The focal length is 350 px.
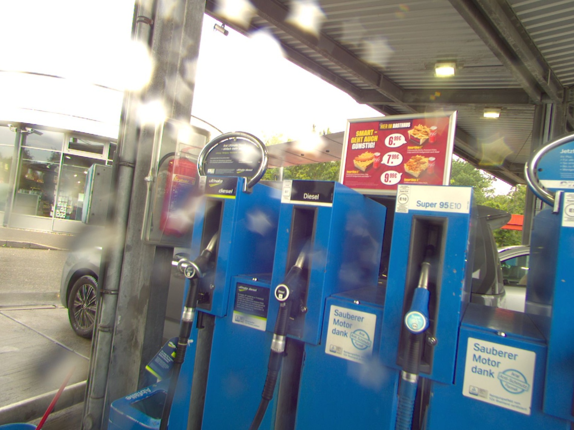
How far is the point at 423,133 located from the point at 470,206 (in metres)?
0.35

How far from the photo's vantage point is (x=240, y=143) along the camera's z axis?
1.49 metres

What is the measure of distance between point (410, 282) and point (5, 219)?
49.3 ft

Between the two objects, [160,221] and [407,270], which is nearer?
[160,221]

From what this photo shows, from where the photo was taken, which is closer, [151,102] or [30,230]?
[151,102]

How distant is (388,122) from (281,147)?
13074 millimetres

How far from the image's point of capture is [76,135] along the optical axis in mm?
13203

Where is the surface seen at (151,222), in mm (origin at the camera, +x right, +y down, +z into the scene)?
(-695, 39, 1811)

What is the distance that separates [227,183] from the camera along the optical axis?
1.44 metres

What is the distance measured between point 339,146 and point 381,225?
0.44 m

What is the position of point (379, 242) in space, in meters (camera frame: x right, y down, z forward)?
(0.41, 0.12, 1.57)

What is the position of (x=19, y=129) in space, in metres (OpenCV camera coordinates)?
(-9.65, -2.97, 12.79)

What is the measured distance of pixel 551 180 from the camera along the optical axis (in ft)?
23.9

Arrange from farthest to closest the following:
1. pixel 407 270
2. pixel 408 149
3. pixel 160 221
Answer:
pixel 407 270, pixel 160 221, pixel 408 149

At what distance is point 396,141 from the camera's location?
1436mm

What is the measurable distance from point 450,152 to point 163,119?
53.0 inches

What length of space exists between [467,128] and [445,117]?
0.19 m

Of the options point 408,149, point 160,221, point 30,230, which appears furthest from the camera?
point 30,230

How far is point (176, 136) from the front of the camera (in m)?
1.92

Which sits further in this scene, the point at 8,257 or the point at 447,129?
the point at 8,257

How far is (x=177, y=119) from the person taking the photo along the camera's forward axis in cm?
195

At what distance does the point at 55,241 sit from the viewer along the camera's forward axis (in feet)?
35.0

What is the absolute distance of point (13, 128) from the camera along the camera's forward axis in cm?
1267
